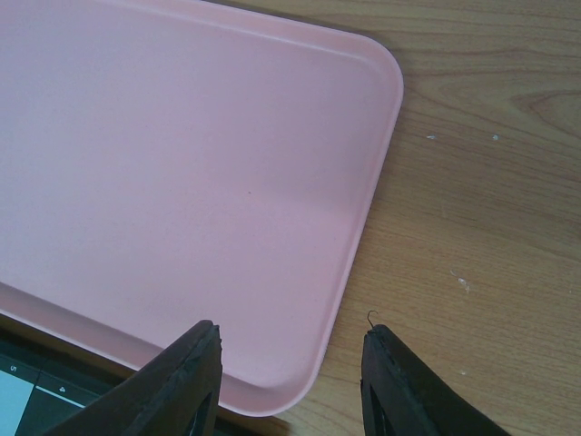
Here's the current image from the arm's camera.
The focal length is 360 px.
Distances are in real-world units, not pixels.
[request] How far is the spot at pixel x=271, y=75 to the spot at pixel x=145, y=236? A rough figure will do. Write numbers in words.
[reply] Thirteen centimetres.
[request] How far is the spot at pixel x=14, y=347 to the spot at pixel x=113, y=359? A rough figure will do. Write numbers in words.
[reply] Six centimetres.
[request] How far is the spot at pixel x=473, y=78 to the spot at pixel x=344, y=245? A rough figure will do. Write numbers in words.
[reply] Thirteen centimetres.
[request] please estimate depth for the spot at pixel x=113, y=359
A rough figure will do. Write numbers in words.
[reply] Twenty centimetres.
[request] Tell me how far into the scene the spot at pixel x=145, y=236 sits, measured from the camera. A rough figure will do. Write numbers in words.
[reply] Twenty-two centimetres.
